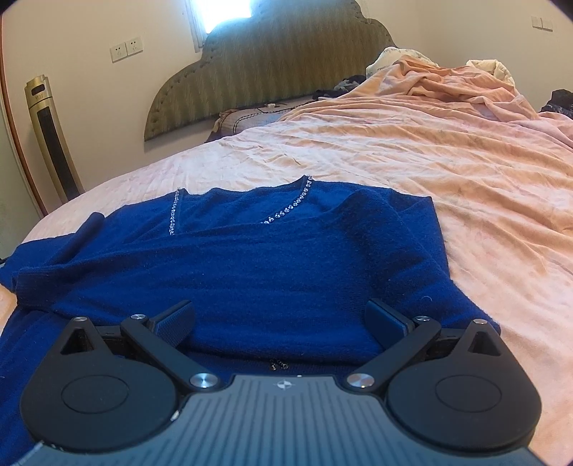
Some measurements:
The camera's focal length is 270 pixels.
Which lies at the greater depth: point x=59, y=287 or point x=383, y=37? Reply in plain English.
That would be point x=383, y=37.

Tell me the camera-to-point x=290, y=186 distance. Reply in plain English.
It's about 288 mm away.

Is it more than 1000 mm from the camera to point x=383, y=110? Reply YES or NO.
NO

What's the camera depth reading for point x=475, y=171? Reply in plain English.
Estimated at 257 mm.

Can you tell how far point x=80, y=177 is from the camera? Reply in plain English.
1089 mm.

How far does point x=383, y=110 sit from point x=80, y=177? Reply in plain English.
That's roughly 1427 mm.

